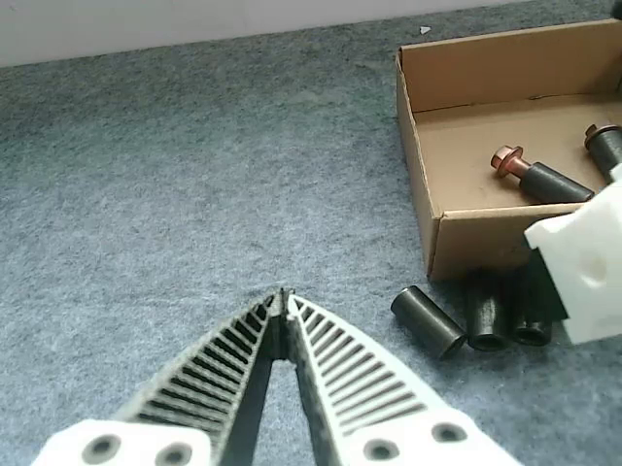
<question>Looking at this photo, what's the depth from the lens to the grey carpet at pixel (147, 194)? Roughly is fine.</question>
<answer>31cm</answer>
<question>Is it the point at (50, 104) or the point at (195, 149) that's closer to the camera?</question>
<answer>the point at (195, 149)</answer>
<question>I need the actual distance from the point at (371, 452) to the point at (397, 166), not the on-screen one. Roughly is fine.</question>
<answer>24cm</answer>
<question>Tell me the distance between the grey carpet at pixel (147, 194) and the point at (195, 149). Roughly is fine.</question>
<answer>5cm</answer>
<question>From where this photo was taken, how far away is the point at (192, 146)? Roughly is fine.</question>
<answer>34cm</answer>
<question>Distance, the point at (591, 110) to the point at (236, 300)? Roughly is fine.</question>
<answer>26cm</answer>
